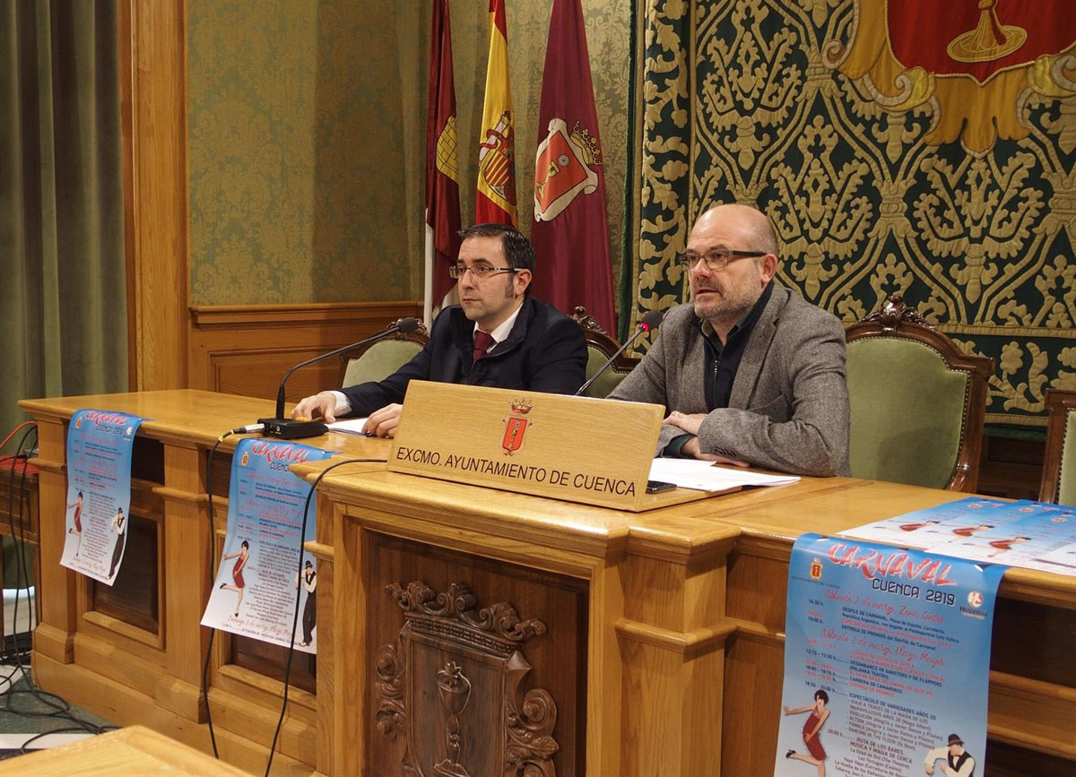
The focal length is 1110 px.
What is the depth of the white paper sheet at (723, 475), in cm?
196.7
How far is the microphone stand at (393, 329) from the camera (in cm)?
240.0
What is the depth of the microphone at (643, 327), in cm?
223.4
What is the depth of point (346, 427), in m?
2.610
